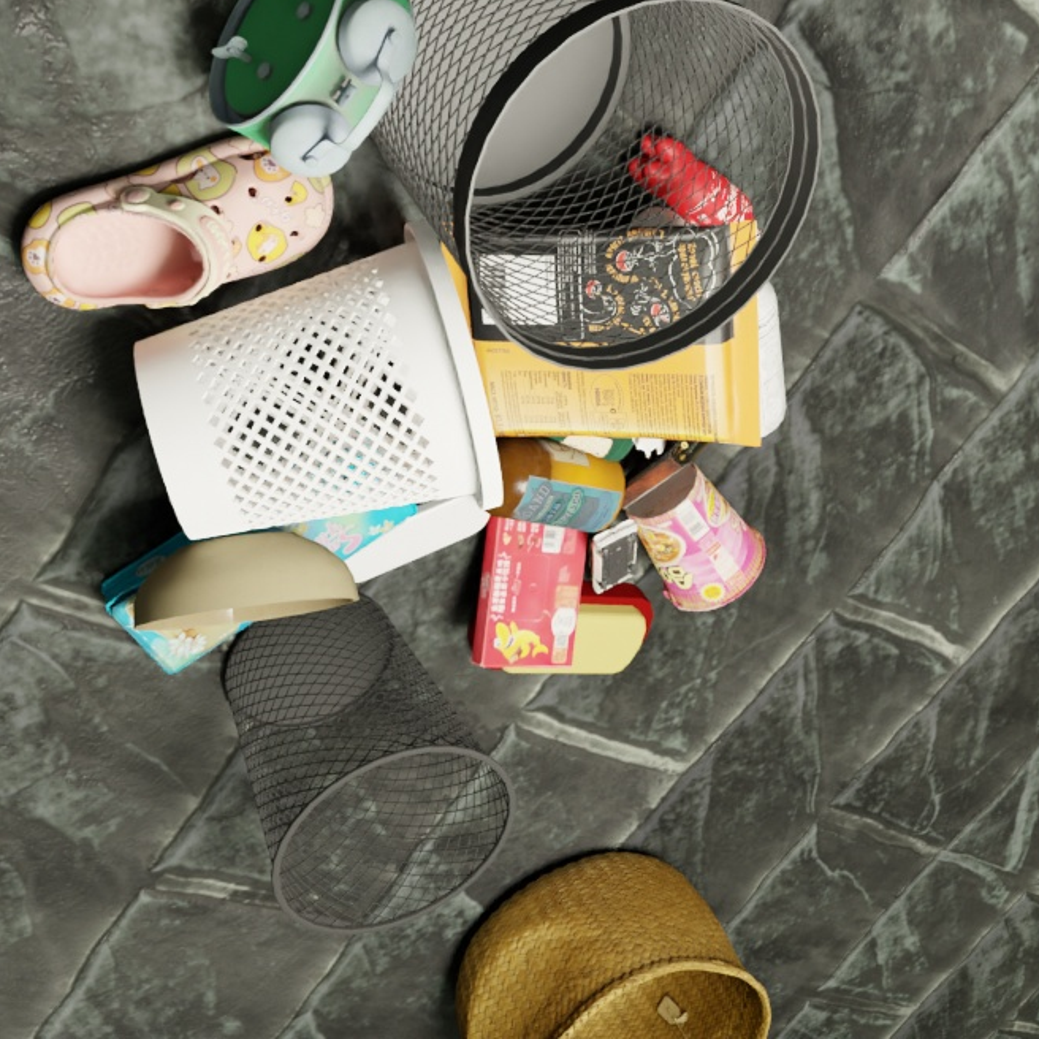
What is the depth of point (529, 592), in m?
1.185
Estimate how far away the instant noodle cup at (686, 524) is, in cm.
123.1
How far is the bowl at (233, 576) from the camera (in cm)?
99.5
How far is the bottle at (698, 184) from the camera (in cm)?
107.0
